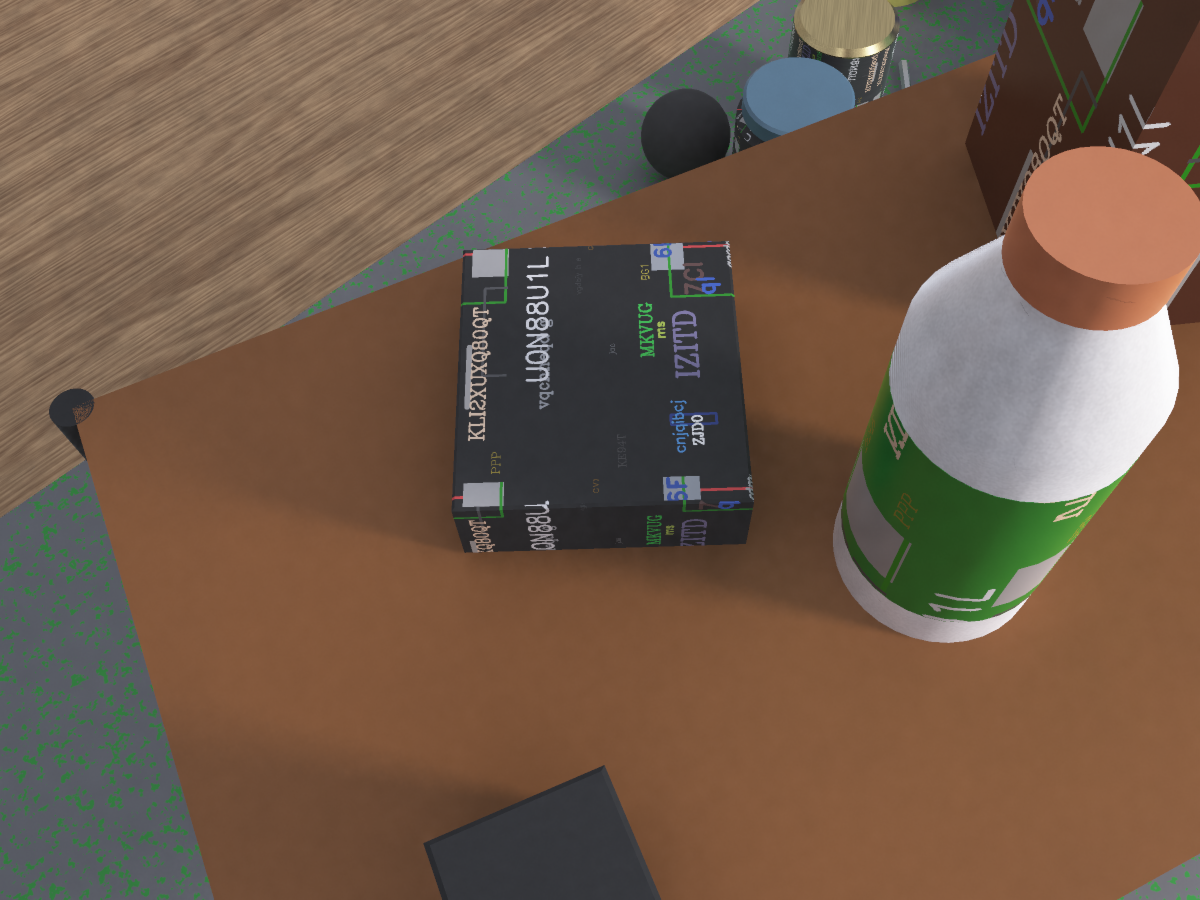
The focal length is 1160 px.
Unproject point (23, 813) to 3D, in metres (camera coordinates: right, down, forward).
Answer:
(-0.333, 0.210, 0.670)

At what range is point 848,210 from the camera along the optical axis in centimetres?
37.2

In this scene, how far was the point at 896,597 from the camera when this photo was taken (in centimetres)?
28.8

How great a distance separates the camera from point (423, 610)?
310mm

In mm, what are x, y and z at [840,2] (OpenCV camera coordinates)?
(170, -316, 822)

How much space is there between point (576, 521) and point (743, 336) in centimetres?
8.7

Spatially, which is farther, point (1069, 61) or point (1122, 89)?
point (1069, 61)

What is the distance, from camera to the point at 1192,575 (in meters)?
0.31

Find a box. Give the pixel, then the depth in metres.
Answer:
(600,399), 0.309 metres

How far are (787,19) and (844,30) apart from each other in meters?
0.18

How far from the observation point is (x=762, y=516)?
0.32m

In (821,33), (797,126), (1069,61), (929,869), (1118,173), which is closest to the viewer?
(1118,173)

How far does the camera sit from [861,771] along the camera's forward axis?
28.6 centimetres

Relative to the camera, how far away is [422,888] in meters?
0.28

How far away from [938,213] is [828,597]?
0.14 m

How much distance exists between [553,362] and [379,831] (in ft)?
0.42

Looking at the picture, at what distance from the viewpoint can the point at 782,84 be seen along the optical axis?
2.488 ft

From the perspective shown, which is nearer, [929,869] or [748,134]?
[929,869]
